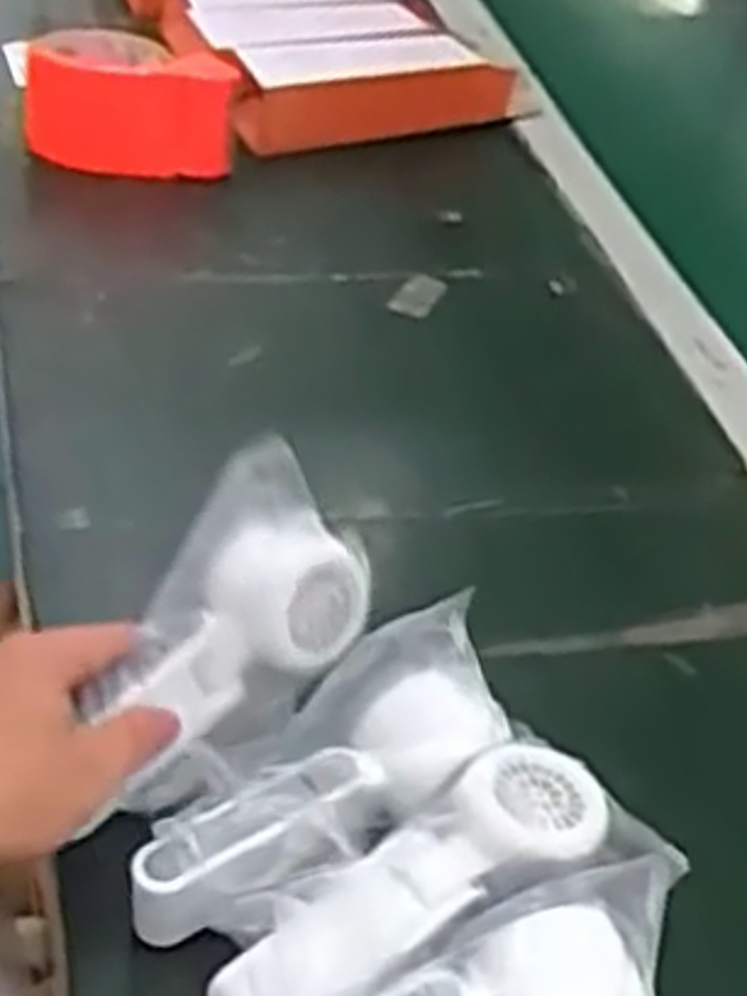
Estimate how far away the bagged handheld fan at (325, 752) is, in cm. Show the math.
Edge pixels: (134, 931), (477, 656)
Real size ≈ 17.1 cm
Size in pixels = √((477 − 134)² + (931 − 656)²) = 440 px
Focal length ≈ 1510 px
Distance = focal length × real size ÷ size in pixels = 1510 × 17.1 ÷ 440 = 58.7 cm
